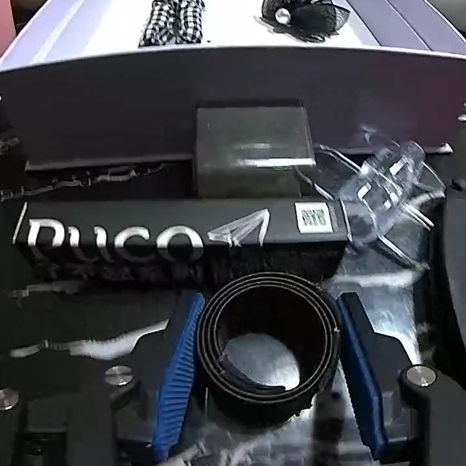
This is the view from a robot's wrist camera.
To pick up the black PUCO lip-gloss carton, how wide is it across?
Maybe 3.0 centimetres.
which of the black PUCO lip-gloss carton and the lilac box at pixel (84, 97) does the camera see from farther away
It would be the lilac box.
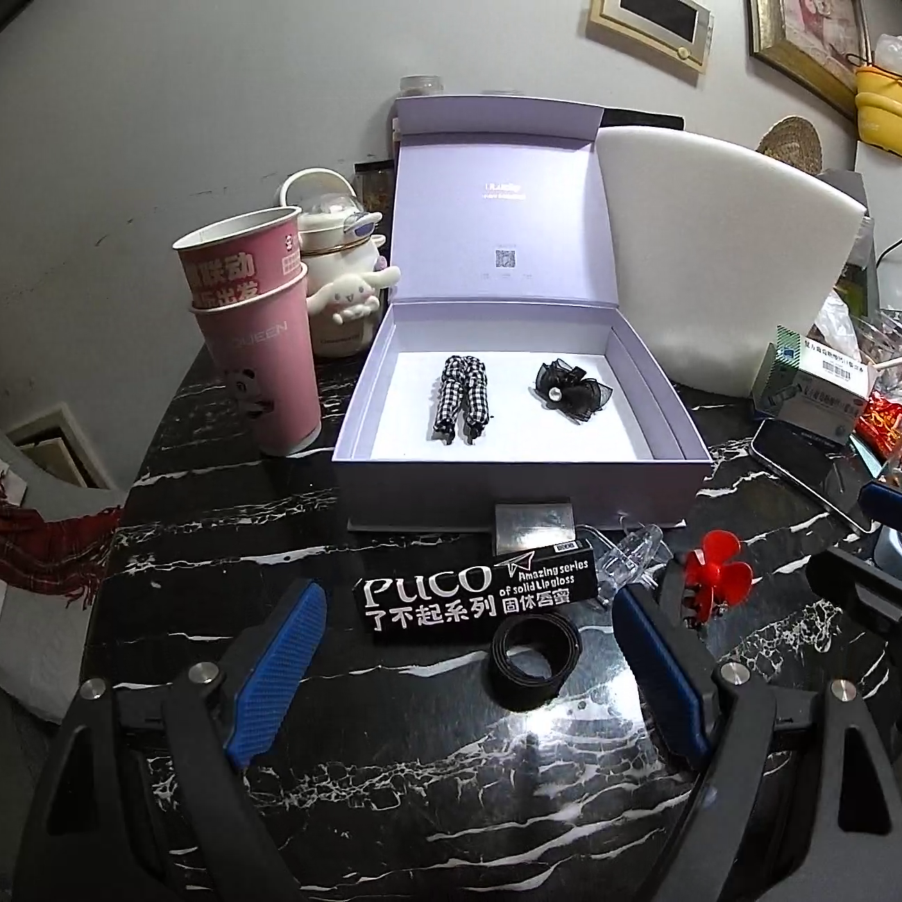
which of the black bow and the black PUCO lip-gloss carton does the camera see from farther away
It would be the black bow.
